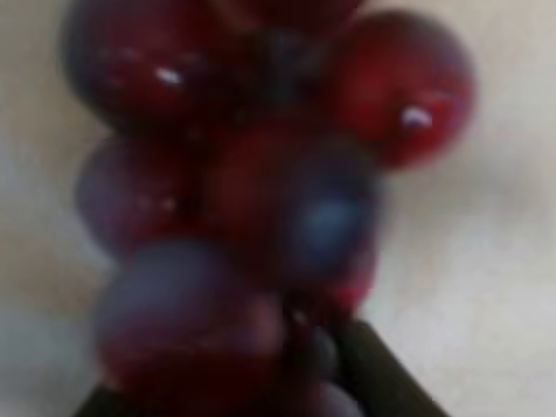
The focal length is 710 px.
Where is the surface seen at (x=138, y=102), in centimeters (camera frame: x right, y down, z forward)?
(-1.9, -1.4, 9.7)

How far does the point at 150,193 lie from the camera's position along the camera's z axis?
0.323 feet

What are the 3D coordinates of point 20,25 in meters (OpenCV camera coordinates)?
(-0.035, -0.025, 0.098)

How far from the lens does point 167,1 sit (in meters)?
0.095

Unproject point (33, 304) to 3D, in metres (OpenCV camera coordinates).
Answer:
(-0.038, 0.015, 0.113)

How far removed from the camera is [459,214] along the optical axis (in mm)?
116

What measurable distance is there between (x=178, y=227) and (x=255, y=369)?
0.073 feet

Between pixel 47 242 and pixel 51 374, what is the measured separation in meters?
0.023

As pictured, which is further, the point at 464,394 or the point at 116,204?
the point at 464,394

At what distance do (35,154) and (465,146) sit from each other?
0.065 meters

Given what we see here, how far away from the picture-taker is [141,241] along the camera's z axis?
3.96 inches

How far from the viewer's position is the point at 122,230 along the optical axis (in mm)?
101

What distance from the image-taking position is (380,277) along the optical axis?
4.66 inches

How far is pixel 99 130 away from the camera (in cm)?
10.7

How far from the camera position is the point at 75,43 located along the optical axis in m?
0.097

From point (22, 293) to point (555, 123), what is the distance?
86mm

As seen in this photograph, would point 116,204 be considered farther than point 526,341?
No

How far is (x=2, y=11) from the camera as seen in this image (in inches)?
3.82

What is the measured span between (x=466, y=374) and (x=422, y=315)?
1.4 cm

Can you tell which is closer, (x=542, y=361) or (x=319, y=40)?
(x=319, y=40)

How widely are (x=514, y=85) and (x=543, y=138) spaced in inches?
0.40
